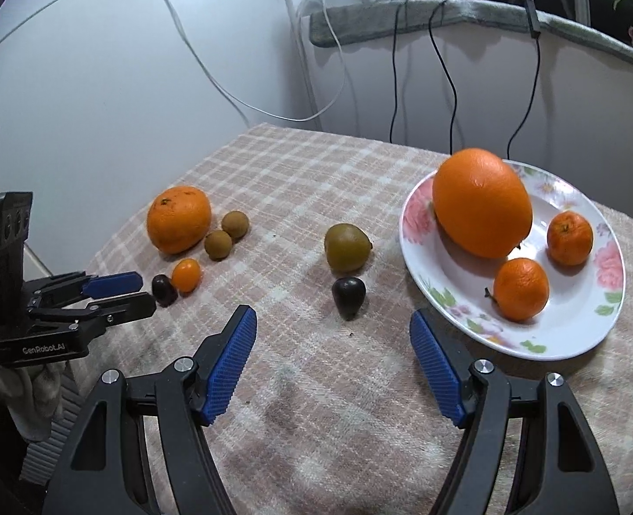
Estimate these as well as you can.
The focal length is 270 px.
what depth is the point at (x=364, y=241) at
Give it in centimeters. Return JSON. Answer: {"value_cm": 18.3}
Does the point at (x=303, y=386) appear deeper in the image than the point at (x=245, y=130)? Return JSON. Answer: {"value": false}
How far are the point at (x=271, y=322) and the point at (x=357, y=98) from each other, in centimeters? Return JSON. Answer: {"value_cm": 48.4}
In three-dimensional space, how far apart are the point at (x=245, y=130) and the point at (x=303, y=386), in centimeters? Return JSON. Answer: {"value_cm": 46.3}
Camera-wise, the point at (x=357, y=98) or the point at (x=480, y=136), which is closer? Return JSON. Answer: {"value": "point at (x=480, y=136)"}
